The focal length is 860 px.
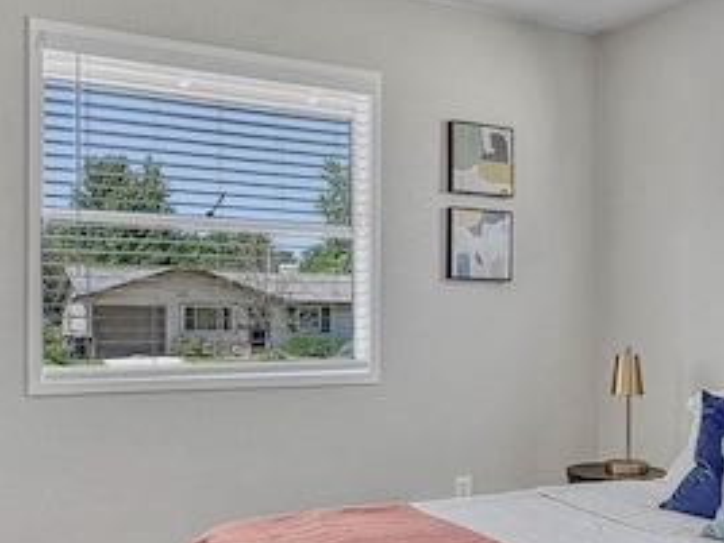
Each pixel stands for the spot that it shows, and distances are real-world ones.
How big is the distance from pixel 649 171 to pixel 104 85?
8.17 ft

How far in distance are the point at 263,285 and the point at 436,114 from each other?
114cm

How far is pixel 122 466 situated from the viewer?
3340 millimetres

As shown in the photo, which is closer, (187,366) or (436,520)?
(436,520)

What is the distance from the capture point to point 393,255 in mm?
3893

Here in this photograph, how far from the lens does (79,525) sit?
3.26 m

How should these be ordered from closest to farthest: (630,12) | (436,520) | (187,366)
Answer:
1. (436,520)
2. (187,366)
3. (630,12)

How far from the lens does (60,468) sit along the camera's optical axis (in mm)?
3239

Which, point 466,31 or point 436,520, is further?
point 466,31

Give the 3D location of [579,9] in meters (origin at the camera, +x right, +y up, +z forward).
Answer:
(1.03, 1.22, 4.14)

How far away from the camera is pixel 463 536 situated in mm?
2404

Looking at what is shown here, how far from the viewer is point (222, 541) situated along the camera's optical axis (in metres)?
2.36

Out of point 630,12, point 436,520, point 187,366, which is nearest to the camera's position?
point 436,520

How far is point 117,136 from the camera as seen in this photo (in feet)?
11.4

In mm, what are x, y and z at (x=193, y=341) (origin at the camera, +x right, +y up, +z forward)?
(-693, -297, 3574)

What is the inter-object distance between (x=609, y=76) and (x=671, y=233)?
36.9 inches

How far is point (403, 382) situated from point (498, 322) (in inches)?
22.9

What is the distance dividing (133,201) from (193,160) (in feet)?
0.98

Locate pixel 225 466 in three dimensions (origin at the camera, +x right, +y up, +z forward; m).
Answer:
(-0.56, -0.80, 3.52)

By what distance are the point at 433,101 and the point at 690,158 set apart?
119cm

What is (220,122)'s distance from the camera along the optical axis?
366 centimetres

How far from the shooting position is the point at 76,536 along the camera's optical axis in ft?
10.7
